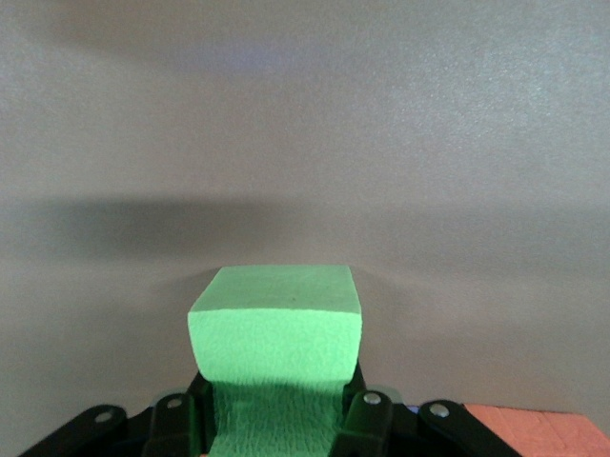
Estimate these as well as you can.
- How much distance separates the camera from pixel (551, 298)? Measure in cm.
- 18 centimeters
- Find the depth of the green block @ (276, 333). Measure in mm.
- 121 millimeters
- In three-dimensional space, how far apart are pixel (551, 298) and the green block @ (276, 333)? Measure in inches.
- 6 inches
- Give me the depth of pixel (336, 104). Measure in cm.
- 16 centimeters
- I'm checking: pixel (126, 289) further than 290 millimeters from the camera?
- no
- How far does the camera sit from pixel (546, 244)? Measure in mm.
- 173 millimeters
